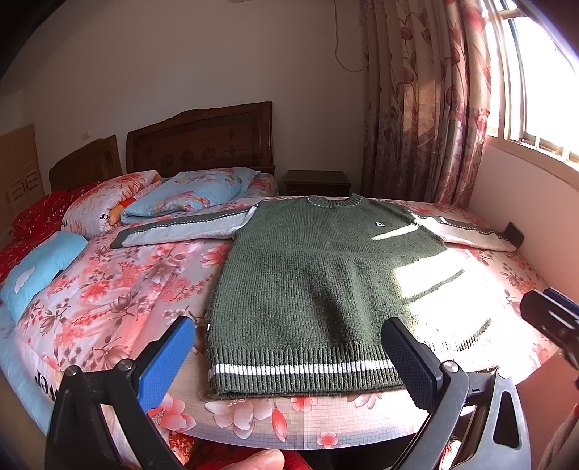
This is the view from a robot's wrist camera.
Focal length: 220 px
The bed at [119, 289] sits 0.32 m from the camera.
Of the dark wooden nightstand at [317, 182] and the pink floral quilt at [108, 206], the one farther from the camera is the dark wooden nightstand.
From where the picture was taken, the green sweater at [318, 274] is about 0.31 m away.
